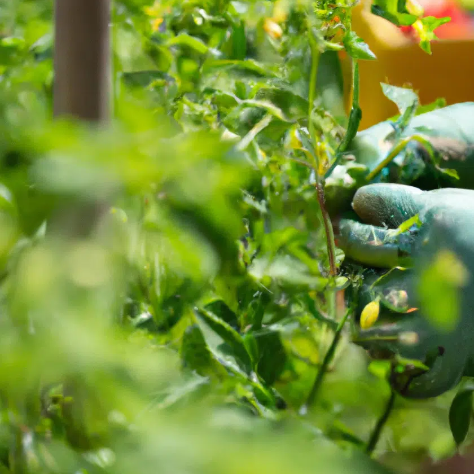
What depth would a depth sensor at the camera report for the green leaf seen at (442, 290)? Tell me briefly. Roughly 50.9 centimetres from the viewpoint.
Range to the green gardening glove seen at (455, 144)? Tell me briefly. About 91.6 centimetres from the camera.
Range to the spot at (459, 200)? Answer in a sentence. That's 74.7 centimetres.
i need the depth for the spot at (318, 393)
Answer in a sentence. I'd say 67.9 centimetres.
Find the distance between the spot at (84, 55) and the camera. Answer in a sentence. I'd estimate 61.6 centimetres.
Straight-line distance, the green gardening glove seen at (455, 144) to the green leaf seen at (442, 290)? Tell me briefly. Close to 42.5 centimetres.
